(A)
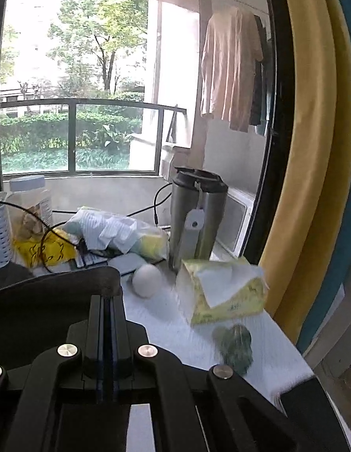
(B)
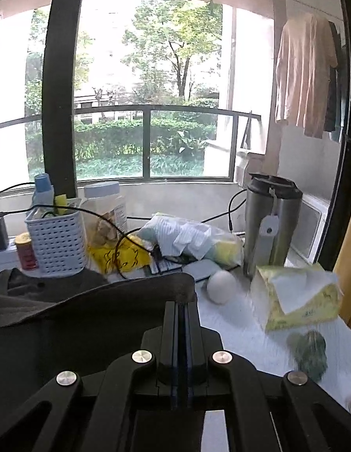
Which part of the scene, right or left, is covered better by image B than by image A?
left

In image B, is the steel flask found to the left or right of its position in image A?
right

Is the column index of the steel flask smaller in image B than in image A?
no

